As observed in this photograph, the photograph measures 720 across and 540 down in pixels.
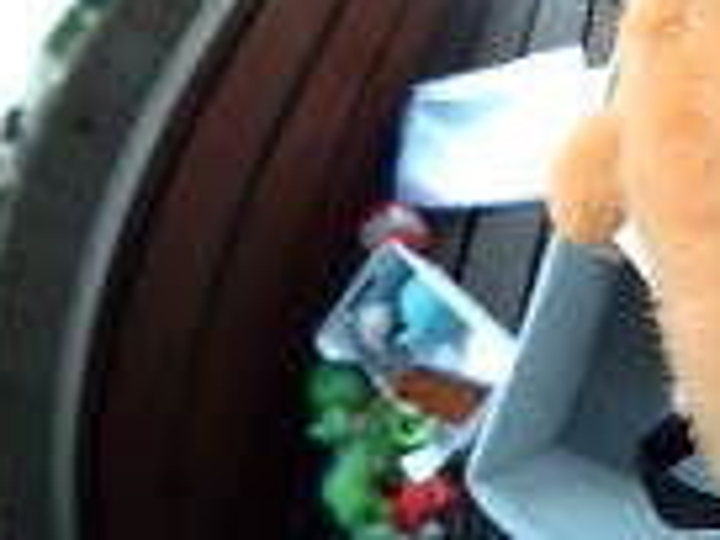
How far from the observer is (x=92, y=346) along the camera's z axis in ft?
2.445

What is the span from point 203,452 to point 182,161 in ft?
2.069

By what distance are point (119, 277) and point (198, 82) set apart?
41.6 cm

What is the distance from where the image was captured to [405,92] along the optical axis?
104.1 cm

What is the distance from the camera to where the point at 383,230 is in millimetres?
856

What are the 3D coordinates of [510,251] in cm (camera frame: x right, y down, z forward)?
(28.5, -2.9, 75.1)

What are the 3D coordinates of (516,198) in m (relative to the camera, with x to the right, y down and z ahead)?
(0.300, -0.132, 0.746)

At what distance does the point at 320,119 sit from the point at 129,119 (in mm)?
492

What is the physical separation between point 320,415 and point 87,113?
0.898m

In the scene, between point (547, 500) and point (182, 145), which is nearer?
point (547, 500)

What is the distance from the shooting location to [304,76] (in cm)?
87.5

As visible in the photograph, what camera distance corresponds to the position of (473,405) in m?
0.723

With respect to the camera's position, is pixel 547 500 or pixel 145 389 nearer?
pixel 547 500

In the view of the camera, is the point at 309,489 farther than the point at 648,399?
Yes

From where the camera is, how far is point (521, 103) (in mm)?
762

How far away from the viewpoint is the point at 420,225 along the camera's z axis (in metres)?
0.836

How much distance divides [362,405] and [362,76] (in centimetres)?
76.9

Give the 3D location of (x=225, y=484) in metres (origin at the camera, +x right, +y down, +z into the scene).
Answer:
(-0.329, 0.517, 0.941)

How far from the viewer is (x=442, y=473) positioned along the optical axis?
2.418 ft

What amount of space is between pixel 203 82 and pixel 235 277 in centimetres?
41.4

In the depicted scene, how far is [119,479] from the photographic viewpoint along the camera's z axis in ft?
2.592
